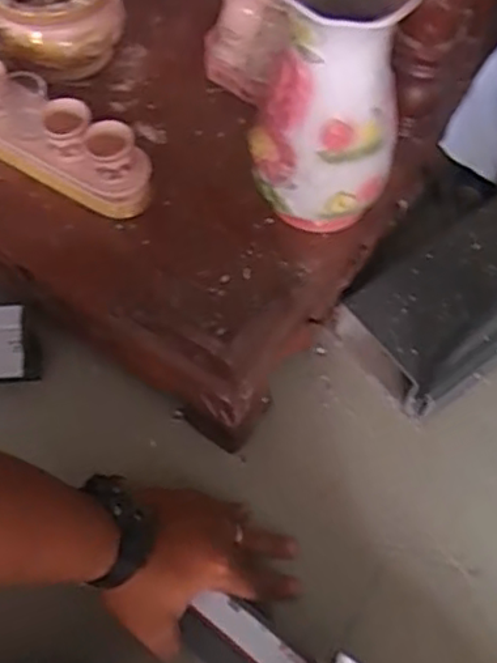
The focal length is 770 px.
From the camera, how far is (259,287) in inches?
24.31

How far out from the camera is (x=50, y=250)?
26.44 inches

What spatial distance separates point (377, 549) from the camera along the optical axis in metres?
0.65

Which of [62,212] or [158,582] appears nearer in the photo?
[158,582]

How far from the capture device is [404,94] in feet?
2.23

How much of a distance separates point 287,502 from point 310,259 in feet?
0.70

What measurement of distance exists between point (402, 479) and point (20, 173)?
1.442ft

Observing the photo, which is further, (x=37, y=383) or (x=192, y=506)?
(x=37, y=383)

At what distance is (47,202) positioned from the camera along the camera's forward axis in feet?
2.25

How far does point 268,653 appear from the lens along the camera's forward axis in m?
0.57

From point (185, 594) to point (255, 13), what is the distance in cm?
50.6

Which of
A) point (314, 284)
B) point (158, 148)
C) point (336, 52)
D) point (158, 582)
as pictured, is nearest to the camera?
point (336, 52)

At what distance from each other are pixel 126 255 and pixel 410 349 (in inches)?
10.34

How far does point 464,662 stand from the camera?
0.61 meters

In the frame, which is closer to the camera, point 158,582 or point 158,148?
point 158,582

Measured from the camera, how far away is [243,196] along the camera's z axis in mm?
648

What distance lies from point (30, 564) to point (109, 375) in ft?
0.93

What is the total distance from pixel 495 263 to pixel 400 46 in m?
0.22

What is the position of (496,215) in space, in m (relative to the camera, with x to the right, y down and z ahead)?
(0.242, -0.114, 0.737)

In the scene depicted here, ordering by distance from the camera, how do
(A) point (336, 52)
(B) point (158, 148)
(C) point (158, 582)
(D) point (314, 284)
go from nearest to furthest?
(A) point (336, 52) < (C) point (158, 582) < (D) point (314, 284) < (B) point (158, 148)

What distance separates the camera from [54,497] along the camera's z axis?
45.5 cm

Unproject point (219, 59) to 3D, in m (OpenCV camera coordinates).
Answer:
(-0.029, -0.266, 0.733)

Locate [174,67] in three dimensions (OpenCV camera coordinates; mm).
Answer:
(-76, -271, 772)
